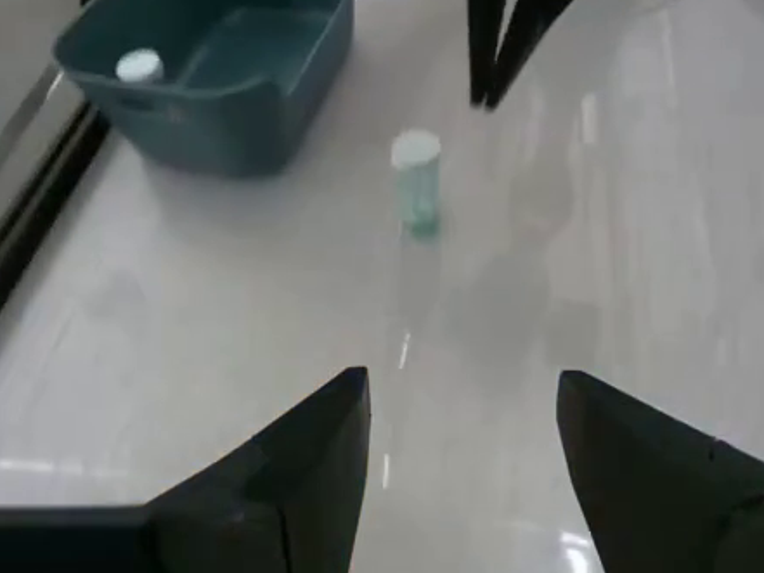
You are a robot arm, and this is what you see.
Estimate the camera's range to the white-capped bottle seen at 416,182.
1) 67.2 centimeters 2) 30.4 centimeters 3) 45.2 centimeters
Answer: 2
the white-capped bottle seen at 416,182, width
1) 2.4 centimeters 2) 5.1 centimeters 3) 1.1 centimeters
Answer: 1
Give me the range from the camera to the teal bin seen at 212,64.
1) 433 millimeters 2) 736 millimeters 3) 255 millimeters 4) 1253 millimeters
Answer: 1
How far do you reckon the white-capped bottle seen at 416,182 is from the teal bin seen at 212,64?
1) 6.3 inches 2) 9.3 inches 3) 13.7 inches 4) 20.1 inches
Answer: 2
